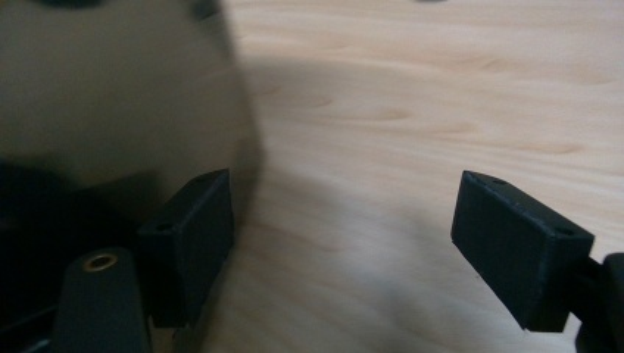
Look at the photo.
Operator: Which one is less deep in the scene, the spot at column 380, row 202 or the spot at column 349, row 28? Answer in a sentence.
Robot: That would be the spot at column 380, row 202.
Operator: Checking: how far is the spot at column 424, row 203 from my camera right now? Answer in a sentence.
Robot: The spot at column 424, row 203 sits about 6 inches away.
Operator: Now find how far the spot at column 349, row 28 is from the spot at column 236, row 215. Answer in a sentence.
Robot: It's about 7 inches.
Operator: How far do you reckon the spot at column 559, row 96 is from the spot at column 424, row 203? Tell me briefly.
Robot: Around 4 inches.
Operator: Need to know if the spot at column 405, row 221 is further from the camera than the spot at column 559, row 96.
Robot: No.
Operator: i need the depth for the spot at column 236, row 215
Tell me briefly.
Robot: Maybe 7 inches.
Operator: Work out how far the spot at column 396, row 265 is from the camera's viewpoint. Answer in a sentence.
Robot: The spot at column 396, row 265 sits about 5 inches away.
